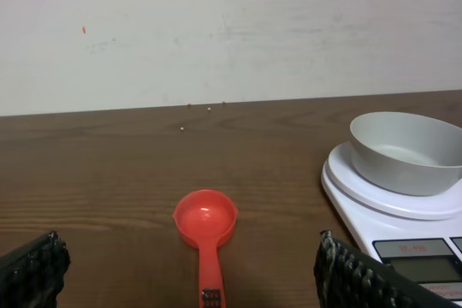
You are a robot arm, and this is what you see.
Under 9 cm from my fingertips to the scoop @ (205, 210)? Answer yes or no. no
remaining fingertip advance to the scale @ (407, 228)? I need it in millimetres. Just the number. 136
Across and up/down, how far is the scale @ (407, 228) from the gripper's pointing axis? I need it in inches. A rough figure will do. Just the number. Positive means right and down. [+8, +4]
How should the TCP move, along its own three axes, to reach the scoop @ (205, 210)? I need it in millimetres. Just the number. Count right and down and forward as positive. [+13, +119, +178]
